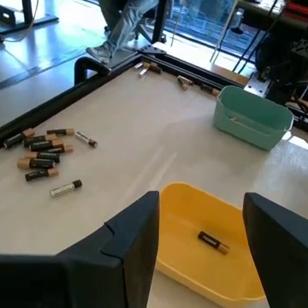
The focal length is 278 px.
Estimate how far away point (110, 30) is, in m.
2.873
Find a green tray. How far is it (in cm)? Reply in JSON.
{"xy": [251, 117], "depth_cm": 62.9}
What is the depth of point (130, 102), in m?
0.583
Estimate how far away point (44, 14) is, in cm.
319.1
